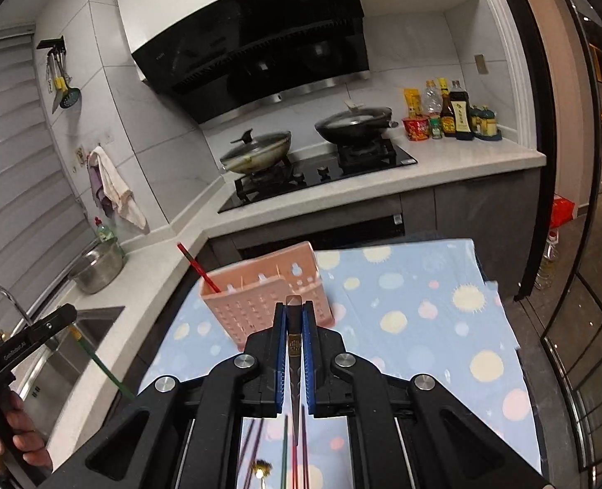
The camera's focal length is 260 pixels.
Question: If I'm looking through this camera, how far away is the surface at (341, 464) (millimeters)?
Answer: 227 millimeters.

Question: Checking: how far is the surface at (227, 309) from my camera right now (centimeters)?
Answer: 37.5 centimeters.

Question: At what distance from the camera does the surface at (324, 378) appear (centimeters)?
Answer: 7.1 centimeters.

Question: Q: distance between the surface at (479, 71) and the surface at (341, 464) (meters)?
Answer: 1.447 meters.

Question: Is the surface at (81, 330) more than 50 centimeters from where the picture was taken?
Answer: Yep.

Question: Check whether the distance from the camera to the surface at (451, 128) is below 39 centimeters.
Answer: Nope.

